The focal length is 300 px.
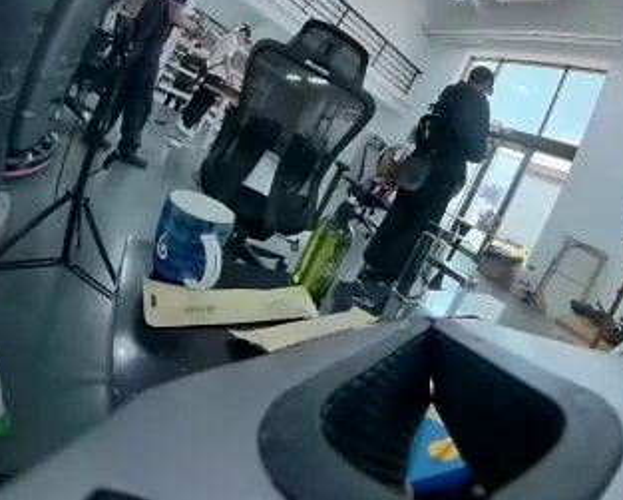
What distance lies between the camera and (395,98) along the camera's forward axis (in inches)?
224.33

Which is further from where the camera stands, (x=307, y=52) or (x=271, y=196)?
(x=271, y=196)

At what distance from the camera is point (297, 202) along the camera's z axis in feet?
4.051

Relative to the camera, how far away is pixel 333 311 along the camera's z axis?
0.470 meters

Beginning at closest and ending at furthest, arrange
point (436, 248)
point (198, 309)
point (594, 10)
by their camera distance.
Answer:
point (198, 309)
point (436, 248)
point (594, 10)

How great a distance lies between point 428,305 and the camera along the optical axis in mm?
658

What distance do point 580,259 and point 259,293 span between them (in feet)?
15.183

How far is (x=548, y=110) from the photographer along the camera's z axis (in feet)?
11.956

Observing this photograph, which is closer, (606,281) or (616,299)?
(616,299)

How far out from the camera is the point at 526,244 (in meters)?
4.056

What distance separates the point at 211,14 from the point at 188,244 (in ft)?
20.531

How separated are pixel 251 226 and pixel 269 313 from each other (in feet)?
2.924

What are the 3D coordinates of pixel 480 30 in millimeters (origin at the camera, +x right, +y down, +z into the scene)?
(3044, -4243, 4150)

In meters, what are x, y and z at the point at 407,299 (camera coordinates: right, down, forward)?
(0.187, 0.107, 0.607)

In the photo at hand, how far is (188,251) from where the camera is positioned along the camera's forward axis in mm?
326

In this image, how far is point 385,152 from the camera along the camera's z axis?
3.299 meters

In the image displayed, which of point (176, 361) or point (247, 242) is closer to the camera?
point (176, 361)

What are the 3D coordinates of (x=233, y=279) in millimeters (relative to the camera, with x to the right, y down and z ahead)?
(-101, 40, 425)

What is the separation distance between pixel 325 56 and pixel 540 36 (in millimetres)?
5165

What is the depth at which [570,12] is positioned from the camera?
266.2 centimetres

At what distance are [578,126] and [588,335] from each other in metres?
4.103

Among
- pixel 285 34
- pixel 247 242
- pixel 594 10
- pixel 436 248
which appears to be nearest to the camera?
pixel 436 248

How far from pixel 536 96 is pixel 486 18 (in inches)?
80.91
